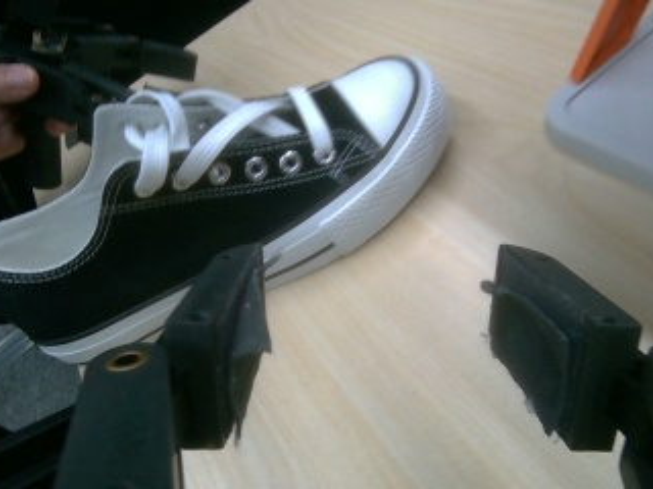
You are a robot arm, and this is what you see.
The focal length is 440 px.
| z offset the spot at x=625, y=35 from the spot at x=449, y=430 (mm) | 52 |
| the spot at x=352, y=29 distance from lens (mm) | 344 |
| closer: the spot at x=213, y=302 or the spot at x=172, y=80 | spot at x=213, y=302 |
